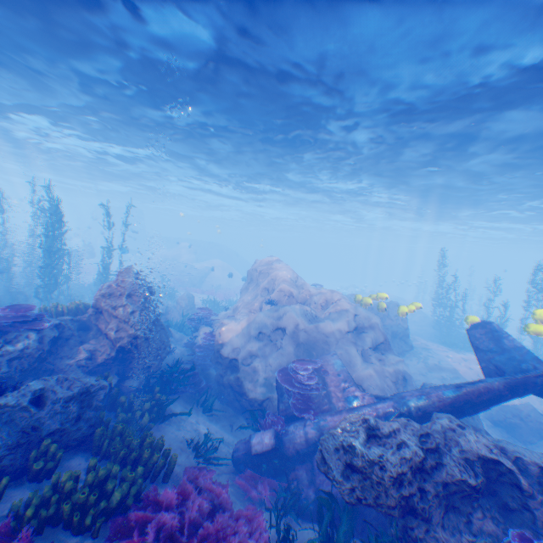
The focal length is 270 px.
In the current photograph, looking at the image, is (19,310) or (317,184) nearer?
(19,310)

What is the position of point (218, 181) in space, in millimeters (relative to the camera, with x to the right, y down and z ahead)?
(-5621, -9489, 28781)

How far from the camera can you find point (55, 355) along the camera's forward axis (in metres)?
8.68

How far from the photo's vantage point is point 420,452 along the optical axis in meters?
5.36

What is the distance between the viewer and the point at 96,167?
2888 centimetres

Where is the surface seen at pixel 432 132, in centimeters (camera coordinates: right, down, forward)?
(789, -681, 1333)

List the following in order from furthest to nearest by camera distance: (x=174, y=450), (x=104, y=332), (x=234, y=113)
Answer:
(x=234, y=113)
(x=104, y=332)
(x=174, y=450)

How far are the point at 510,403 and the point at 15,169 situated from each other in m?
53.2

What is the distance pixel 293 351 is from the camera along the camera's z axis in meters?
11.3

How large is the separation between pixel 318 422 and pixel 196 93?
14172mm

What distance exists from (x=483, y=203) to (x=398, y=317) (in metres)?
15.8

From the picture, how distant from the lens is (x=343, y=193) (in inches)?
1081

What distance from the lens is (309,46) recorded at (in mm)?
8797

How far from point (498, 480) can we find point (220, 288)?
32.4 metres

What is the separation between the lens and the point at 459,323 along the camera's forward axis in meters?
24.8

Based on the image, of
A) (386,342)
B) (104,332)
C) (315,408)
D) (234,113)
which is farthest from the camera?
(234,113)

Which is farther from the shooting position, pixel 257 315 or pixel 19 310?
pixel 257 315

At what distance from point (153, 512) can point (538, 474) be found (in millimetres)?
7461

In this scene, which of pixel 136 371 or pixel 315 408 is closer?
pixel 315 408

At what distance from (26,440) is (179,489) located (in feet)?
10.6

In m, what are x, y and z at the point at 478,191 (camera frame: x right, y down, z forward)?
(16.37, -6.35, 21.52)

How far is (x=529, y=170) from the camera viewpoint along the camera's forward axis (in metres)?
16.3

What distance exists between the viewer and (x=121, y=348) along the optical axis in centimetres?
966
